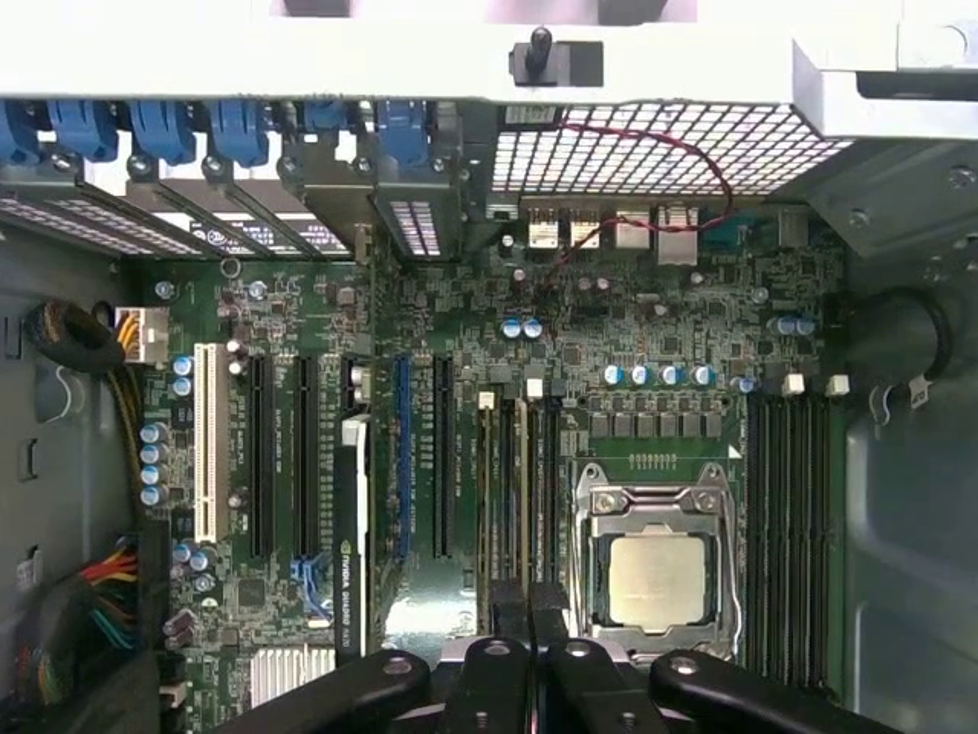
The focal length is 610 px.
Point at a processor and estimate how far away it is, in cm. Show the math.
Location: (657, 581)
Opposite edges: (658, 526), (658, 632)
Size in pixels = 632 − 526 = 106 px
True size ≈ 4.8 cm
Depth = focal length × true size / size in pixels = 610 × 4.8 / 106 = 27.6 cm
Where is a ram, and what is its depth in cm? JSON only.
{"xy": [486, 491], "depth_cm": 27.4}
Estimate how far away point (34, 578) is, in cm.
21.3
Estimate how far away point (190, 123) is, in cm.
15.6
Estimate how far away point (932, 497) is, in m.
0.233
